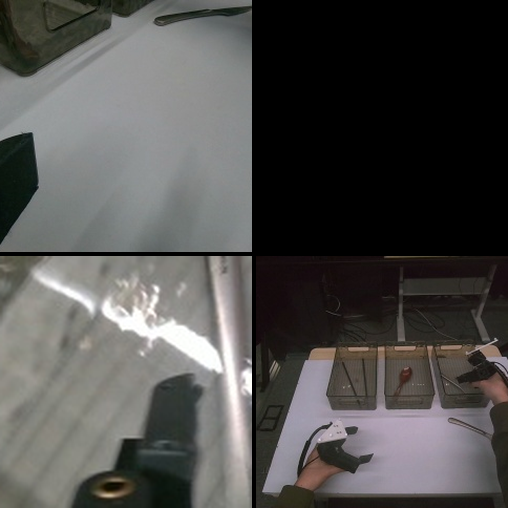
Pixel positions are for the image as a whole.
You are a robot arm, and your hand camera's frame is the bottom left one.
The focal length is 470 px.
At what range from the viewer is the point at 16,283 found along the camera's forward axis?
180 millimetres

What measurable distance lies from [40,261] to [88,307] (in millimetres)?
27

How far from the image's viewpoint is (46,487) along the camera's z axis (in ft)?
0.53

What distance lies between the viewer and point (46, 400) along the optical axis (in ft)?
0.55

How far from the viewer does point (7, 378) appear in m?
0.17

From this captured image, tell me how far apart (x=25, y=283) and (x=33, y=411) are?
4.8cm

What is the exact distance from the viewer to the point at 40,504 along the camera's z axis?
15.9 centimetres

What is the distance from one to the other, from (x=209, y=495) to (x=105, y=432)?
1.60 inches

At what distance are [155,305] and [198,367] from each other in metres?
0.03

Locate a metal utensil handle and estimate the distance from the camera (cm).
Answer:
[224,270], 16.7 cm

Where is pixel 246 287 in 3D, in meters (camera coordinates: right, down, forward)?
(0.044, -0.034, 0.167)

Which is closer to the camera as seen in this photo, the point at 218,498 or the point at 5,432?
the point at 218,498

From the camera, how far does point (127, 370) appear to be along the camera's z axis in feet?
0.55

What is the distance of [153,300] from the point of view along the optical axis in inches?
6.76

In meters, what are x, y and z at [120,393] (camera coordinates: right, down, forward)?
(-0.001, 0.004, 0.164)

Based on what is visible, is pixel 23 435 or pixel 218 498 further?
pixel 23 435

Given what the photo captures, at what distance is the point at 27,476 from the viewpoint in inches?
6.41

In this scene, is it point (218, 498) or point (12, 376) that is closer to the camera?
point (218, 498)
